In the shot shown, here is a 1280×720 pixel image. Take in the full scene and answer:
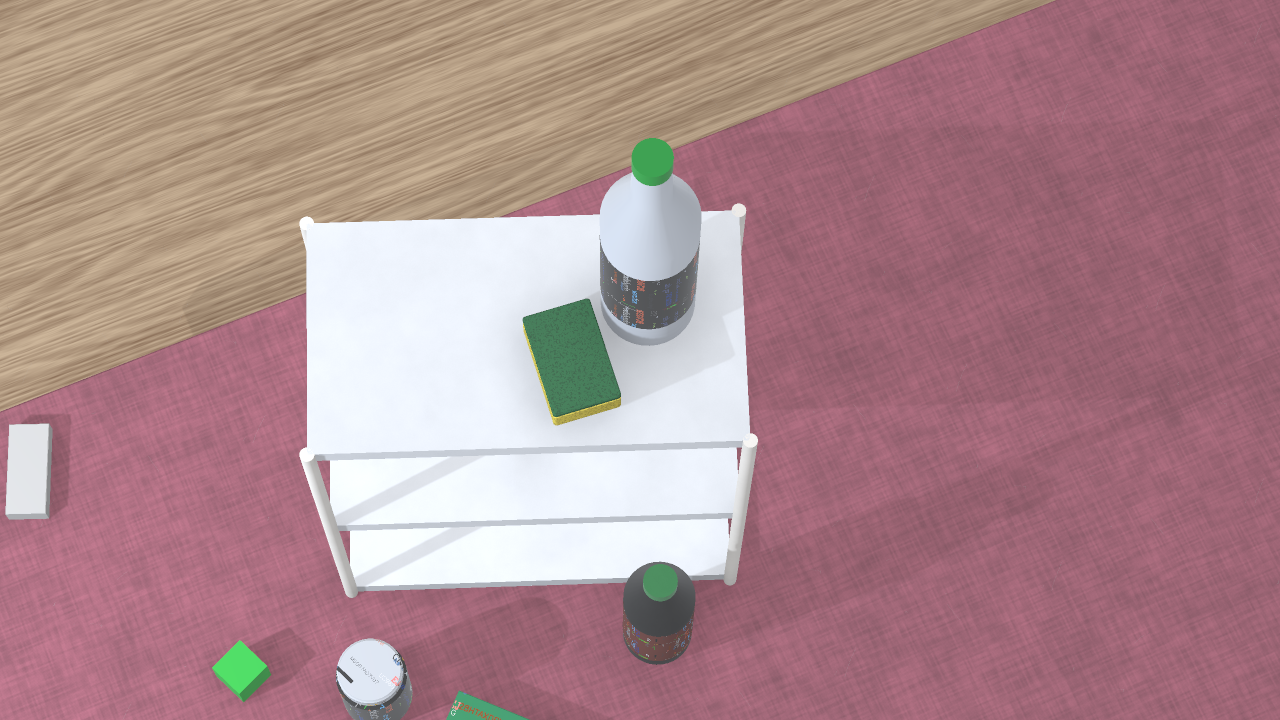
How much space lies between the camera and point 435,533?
280.6 cm

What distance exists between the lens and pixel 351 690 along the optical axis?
267.1 cm

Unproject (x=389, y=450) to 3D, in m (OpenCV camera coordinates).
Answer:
(-0.198, 0.071, 2.393)

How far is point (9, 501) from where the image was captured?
2810mm

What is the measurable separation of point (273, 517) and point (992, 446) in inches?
26.66

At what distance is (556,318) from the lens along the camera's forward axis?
2.399m

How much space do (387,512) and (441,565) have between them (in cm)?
21.3

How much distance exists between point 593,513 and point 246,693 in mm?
395

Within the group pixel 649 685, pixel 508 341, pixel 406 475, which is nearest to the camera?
pixel 508 341

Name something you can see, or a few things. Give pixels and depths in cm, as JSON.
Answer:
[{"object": "jar", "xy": [373, 681], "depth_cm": 267.4}, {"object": "sponge", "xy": [571, 361], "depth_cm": 238.8}]

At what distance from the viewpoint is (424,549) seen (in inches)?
110.27

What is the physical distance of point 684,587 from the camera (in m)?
2.658

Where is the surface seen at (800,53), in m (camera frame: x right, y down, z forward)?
(0.203, -0.387, 3.834)

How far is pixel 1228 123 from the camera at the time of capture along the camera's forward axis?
2964 millimetres

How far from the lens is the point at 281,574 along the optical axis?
110.65 inches

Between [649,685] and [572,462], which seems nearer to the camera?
[572,462]

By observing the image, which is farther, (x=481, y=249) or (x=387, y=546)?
(x=387, y=546)

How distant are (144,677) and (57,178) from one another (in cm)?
115.1
